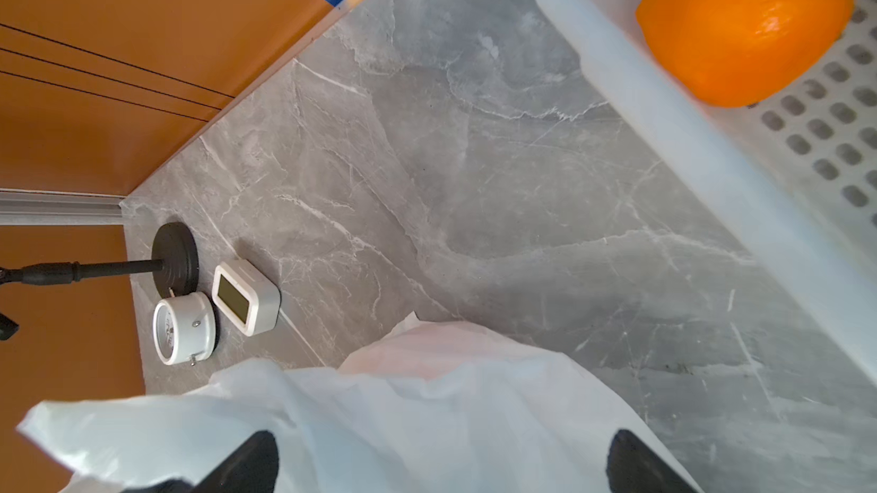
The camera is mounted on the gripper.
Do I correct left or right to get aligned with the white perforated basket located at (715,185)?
right
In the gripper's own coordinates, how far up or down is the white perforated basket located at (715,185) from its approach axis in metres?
0.051 m up
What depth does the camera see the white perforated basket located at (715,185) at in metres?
roughly 0.116 m
